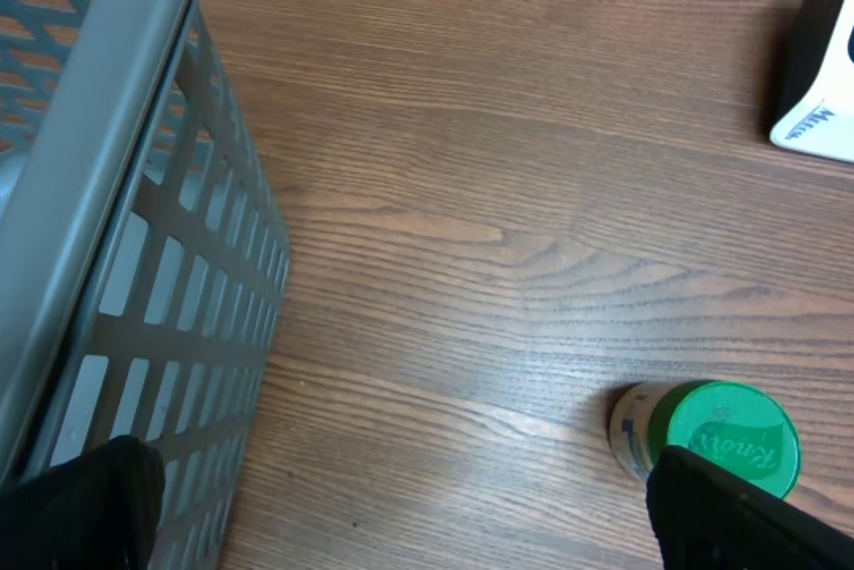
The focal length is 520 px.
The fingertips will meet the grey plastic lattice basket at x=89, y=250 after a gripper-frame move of 0.05 m to the left, 0.04 m up and 0.01 m forward.
